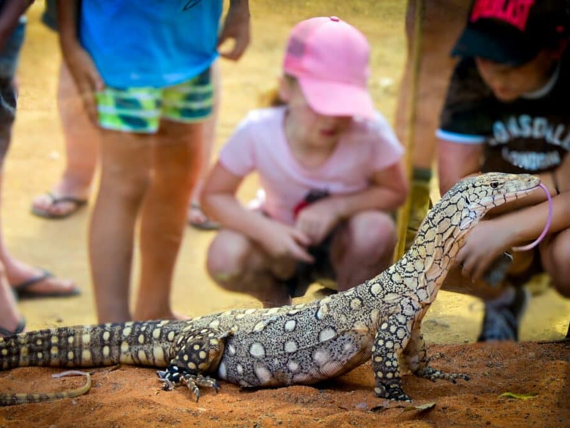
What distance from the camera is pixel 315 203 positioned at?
5825 mm

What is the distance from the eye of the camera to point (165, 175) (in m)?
5.87

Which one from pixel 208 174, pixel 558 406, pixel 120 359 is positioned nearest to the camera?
pixel 558 406

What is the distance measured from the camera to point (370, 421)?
3.87 meters

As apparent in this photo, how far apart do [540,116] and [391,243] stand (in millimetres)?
1556

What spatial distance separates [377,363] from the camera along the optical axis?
423cm

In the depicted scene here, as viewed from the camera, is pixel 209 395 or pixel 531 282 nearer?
pixel 209 395

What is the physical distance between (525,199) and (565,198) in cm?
40

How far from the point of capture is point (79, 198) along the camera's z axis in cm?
606

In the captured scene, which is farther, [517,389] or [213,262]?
[213,262]

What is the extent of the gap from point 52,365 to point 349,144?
268cm

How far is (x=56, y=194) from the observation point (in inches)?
244

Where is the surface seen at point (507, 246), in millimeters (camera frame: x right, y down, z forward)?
(1422, 207, 4898)

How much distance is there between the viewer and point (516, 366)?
4.69 meters

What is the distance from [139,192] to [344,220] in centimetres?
161

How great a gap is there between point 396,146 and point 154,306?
2.34 meters

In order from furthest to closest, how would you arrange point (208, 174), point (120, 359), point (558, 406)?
point (208, 174) → point (120, 359) → point (558, 406)

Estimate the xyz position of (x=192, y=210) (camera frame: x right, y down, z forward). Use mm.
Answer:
(-732, -25, 5969)

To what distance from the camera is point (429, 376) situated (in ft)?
15.1

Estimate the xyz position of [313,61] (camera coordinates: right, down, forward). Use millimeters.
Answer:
(207, -1127, 5589)

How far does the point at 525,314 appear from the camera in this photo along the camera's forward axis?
5768mm

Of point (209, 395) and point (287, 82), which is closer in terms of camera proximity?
point (209, 395)

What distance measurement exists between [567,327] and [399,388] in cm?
162
